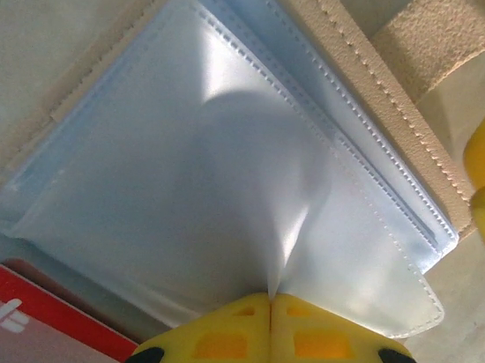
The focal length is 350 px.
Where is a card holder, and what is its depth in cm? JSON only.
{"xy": [191, 187], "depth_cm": 7.6}
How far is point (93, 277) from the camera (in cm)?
7.6
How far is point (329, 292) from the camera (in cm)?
9.2
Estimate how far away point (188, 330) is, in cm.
7.1
